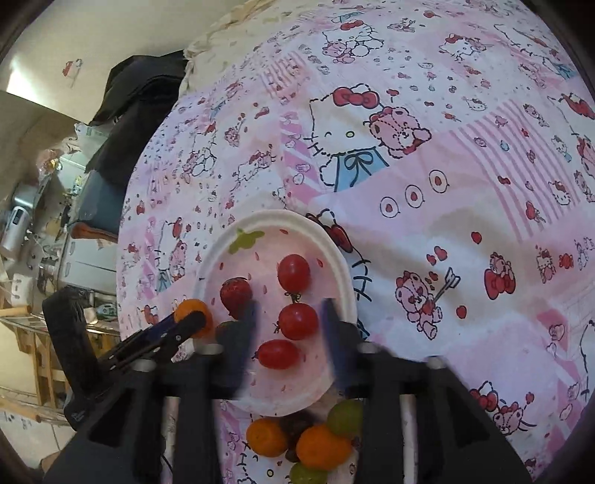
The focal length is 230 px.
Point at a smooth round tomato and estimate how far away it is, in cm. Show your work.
Location: (292, 273)
Opposite edges: (293, 254), (293, 293)
Size in the image = 293 − 254 = 39 px
Real size ≈ 3.4 cm
Depth = focal length × real size / size in the image = 230 × 3.4 / 39 = 20.1 cm
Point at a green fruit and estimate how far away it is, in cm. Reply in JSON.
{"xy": [346, 417], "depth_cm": 13.0}
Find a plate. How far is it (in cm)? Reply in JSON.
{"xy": [251, 247], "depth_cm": 25.2}
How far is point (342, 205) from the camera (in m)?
0.179
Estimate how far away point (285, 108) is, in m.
0.272
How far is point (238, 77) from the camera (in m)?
0.417
